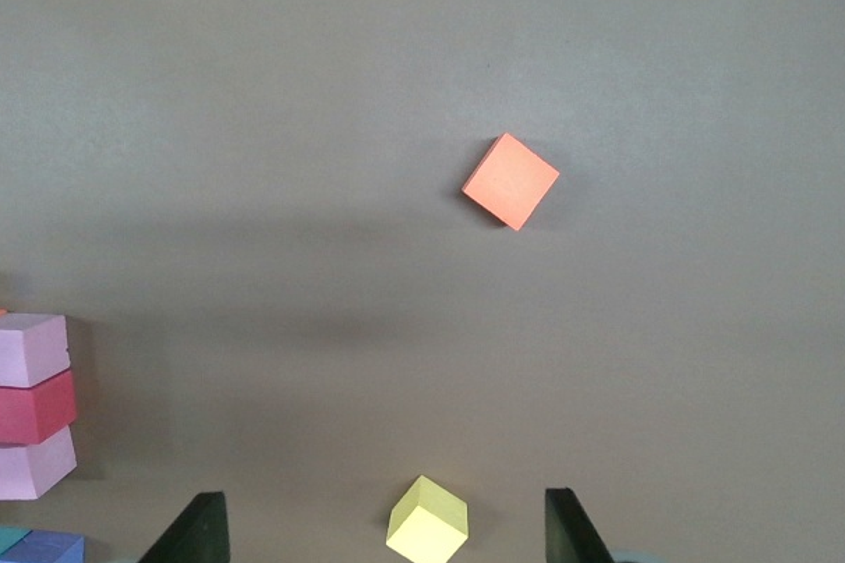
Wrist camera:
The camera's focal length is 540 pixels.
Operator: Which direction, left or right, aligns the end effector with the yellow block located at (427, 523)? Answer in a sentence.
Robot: The side of the gripper that the yellow block located at (427, 523) is on is the right.
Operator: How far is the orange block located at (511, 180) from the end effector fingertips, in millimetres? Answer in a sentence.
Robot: The distance from the fingertips to the orange block located at (511, 180) is 356 millimetres.
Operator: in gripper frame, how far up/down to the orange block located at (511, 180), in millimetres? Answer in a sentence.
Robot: The up/down move of the end effector in its own frame that lines it up with the orange block located at (511, 180) is 129 millimetres up.
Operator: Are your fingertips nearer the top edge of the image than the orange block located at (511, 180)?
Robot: No.
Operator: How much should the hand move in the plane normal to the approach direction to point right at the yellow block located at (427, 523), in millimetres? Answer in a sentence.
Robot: In the end effector's frame, pointing the fingers straight at the yellow block located at (427, 523) calls for a shift of 19 millimetres right and 210 millimetres down.
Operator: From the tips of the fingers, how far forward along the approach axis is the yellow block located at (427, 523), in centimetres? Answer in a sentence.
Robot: The approach depth from the fingertips to the yellow block located at (427, 523) is about 36.4 centimetres.
